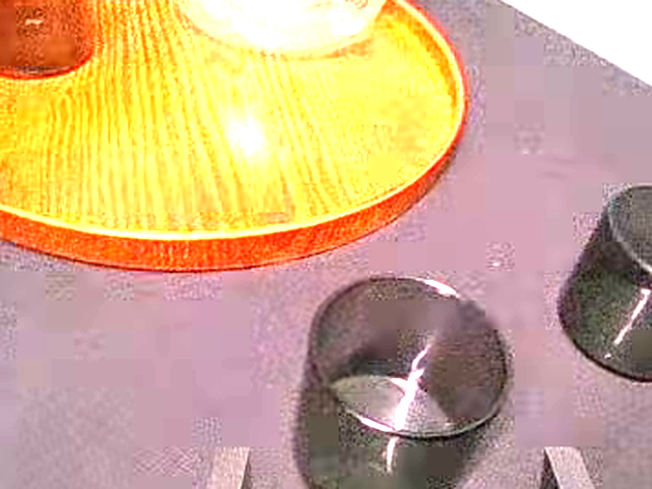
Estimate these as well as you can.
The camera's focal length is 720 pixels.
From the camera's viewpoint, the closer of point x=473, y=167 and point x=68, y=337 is point x=68, y=337.
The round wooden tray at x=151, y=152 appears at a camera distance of 0.37m.
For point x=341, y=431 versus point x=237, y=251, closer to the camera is point x=341, y=431.
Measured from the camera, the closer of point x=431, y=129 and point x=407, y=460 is point x=407, y=460.
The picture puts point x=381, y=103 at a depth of 0.43m.
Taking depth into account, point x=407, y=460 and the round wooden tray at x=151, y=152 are 0.22m apart.
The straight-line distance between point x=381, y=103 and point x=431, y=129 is 0.04m.
